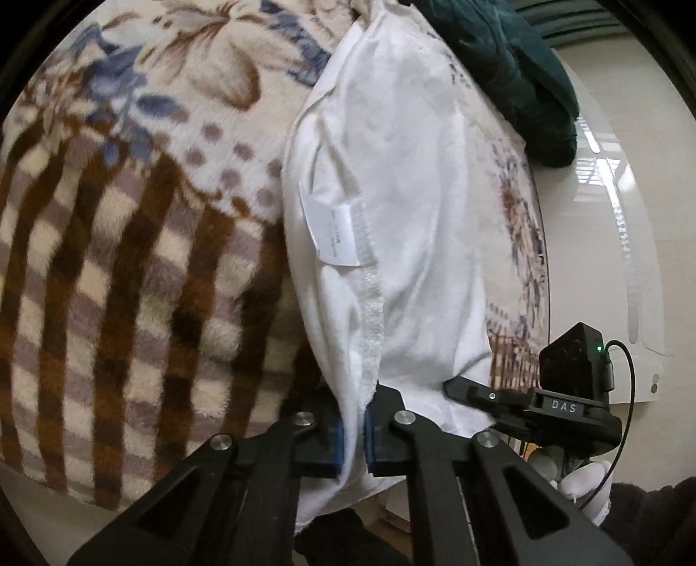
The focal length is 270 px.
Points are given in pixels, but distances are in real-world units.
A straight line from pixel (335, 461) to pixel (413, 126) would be 0.230 m long.
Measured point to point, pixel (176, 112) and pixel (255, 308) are 0.106 m apart.
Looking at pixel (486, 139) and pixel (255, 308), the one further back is pixel (486, 139).
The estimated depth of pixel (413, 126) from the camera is 0.185 m.
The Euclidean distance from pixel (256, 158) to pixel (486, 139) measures 0.471 m.
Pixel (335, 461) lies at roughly 0.068 m from the camera.
